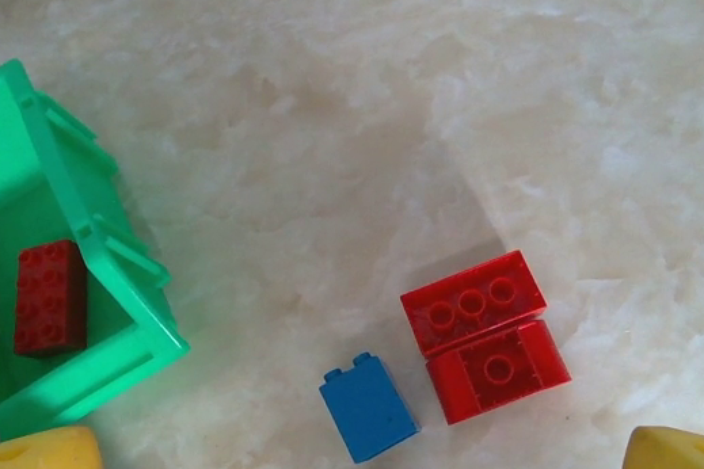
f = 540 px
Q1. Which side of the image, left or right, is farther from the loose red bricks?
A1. left

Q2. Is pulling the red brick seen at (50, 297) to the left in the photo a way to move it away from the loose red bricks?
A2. yes

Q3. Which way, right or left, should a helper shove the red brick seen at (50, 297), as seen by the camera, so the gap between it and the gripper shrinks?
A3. right

